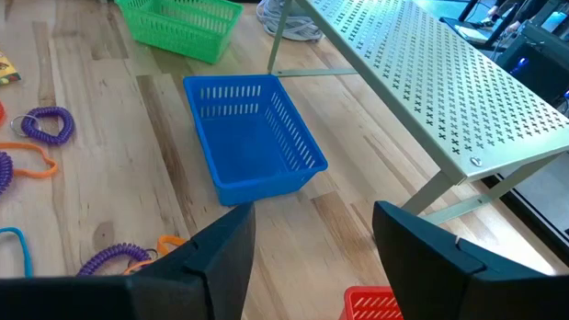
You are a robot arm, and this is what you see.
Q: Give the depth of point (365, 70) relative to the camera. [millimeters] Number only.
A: 284
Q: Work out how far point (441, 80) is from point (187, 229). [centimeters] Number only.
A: 29.4
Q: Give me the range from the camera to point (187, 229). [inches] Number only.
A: 11.0
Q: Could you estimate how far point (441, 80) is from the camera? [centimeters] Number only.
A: 30.3
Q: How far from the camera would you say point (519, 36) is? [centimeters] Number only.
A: 239.6
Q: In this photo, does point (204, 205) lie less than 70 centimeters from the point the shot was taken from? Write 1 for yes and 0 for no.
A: 1
